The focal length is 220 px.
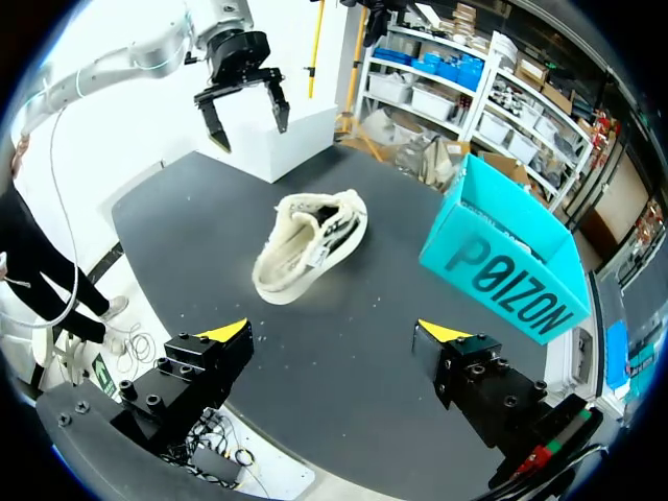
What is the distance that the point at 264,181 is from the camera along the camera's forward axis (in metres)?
0.510

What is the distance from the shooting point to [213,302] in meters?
0.307

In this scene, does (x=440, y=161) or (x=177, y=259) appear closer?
(x=177, y=259)

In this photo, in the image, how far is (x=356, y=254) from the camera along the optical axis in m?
0.403

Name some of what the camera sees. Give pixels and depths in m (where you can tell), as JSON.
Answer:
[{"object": "shoe", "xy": [307, 244]}, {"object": "shoebox", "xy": [511, 260], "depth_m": 0.270}]

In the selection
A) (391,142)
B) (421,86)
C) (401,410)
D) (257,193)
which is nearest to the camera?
(401,410)

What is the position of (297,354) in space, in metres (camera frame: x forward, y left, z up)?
(0.280, 0.050, -0.150)

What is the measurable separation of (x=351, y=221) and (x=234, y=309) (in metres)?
0.239

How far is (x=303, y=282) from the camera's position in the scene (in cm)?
32.5

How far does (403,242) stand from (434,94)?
1.952 metres

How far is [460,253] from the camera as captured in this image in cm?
33.2

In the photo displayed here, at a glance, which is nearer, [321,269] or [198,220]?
[321,269]

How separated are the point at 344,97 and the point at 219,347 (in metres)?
2.525

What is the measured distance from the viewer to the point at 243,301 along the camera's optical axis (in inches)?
12.50

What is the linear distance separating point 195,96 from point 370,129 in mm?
2499

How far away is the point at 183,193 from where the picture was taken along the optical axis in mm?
455

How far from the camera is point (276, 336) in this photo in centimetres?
29.1

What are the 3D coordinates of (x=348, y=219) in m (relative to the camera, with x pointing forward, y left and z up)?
(0.363, -0.024, 0.045)
